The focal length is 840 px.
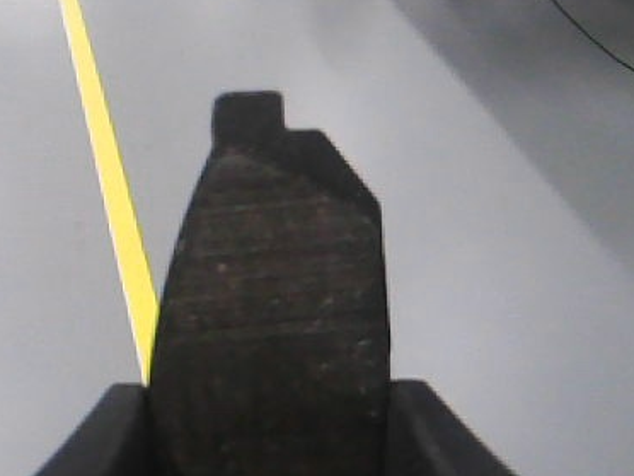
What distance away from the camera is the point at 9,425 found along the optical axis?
51.79 inches

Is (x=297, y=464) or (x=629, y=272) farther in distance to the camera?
(x=629, y=272)

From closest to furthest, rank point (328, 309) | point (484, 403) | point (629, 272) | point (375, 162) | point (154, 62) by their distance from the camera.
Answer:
point (328, 309) < point (484, 403) < point (629, 272) < point (375, 162) < point (154, 62)

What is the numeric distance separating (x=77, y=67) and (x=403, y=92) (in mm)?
874

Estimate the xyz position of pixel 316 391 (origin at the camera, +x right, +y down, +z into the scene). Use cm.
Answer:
(0.0, 2.4, 13.0)

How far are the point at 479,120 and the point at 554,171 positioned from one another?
25.6cm

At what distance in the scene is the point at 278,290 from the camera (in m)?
0.131

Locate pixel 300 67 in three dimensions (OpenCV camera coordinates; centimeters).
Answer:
(-4.6, -47.5, 232.8)

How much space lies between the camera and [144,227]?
5.657 ft

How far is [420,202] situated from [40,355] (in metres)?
0.903

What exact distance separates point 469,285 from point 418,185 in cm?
34.1

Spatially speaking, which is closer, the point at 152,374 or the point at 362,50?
the point at 152,374

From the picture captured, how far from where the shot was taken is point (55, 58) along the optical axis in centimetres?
221.0

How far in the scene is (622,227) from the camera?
192.4 centimetres

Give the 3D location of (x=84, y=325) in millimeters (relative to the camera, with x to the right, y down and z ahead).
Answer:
(-420, 157, 1496)

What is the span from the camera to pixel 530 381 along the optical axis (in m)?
1.533

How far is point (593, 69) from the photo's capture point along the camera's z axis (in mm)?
2502

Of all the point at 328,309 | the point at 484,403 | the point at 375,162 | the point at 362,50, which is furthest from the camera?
the point at 362,50

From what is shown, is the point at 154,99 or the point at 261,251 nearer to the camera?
the point at 261,251

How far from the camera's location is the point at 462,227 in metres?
1.855

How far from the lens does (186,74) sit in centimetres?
222.5

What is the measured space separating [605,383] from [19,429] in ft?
3.347

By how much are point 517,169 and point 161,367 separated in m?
2.001
